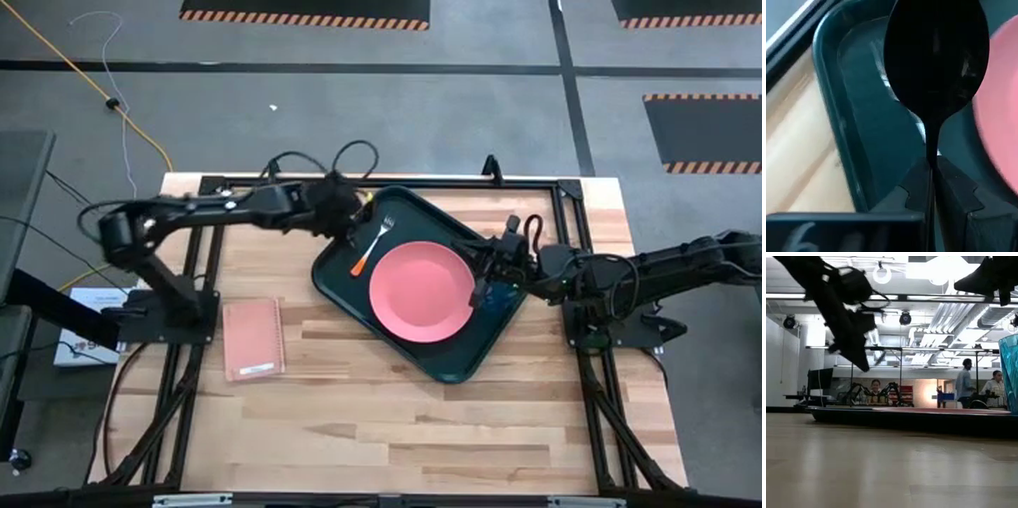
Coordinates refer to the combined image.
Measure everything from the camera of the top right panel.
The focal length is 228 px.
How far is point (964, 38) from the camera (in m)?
0.087
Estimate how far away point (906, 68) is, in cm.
9.0
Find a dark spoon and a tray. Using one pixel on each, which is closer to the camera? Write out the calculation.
Dark spoon: pixel (937, 57), depth ~ 8.9 cm
Tray: pixel (849, 105), depth ~ 23.0 cm
Compare the depths: 8.9 < 23.0
Answer: dark spoon
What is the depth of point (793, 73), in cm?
24.5
